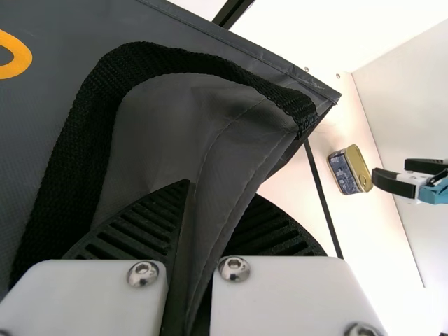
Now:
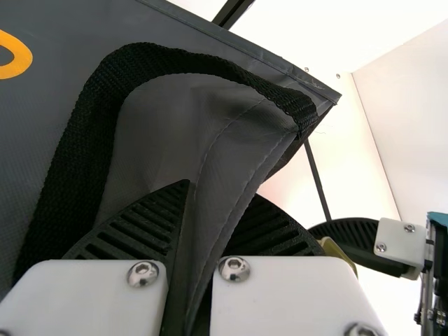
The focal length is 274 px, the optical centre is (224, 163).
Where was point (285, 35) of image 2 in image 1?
[286, 35]
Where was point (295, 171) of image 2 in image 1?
[296, 171]
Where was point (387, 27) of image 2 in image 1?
[387, 27]
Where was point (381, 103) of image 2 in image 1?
[381, 102]
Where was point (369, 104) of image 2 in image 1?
[369, 104]
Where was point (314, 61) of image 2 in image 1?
[314, 61]
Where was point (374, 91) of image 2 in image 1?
[374, 90]
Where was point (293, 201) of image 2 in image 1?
[294, 202]
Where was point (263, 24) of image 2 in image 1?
[263, 24]
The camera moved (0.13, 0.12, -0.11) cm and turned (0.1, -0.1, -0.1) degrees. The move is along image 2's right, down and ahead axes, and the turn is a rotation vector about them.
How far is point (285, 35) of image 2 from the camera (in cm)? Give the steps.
Same point in image 1: (286, 35)
Lens distortion: small
Corrected for the turn = (286, 35) rotated by (-0.1, 0.1, 0.1) degrees = (287, 36)
Shift in x = 287 - 285 = 2 px, too small to triangulate
Depth ≈ 50.8 cm
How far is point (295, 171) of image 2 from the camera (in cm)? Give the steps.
Same point in image 1: (296, 171)
Lens distortion: small
Corrected for the turn = (296, 171) rotated by (-0.1, 0.1, 0.1) degrees = (297, 172)
Shift in x = 297 - 295 = 2 px, too small to triangulate
Depth ≈ 50.2 cm
